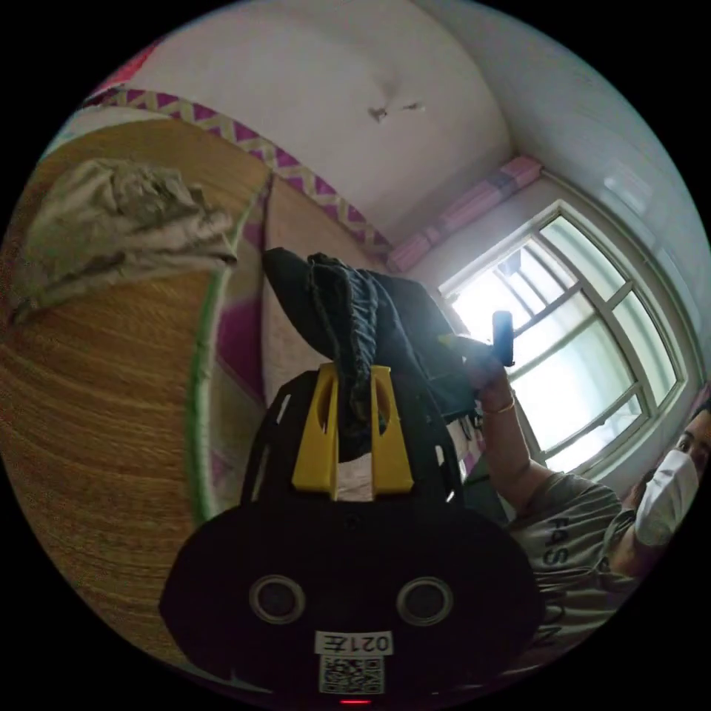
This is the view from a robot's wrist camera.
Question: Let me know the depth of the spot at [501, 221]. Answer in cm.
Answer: About 175.3 centimetres from the camera.

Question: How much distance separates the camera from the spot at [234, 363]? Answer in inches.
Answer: Somewhere near 13.7 inches.

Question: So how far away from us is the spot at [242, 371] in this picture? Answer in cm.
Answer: Around 35.4 centimetres.

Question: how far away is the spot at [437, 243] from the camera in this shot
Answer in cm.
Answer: About 221.5 centimetres.

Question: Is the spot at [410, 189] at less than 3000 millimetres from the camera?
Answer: yes

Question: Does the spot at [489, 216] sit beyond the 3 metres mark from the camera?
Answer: no

